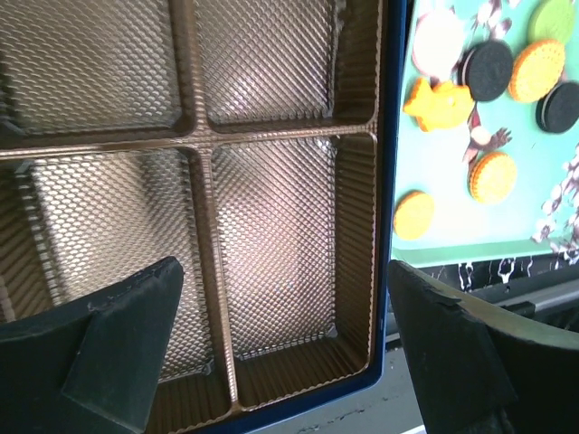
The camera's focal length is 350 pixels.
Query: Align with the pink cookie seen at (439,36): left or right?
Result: Looks like right.
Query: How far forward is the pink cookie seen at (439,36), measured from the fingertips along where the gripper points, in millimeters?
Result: Approximately 191 millimeters.
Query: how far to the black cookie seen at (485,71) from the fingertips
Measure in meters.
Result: The fingertips are 0.241 meters from the black cookie seen at (485,71).
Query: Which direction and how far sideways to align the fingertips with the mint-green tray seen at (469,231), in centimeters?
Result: Roughly 17.5 centimeters right for the mint-green tray seen at (469,231).
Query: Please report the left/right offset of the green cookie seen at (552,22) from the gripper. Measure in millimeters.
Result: I'd say 215 millimeters right.
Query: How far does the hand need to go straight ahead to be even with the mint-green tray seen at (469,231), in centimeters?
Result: 13.3 centimeters more.
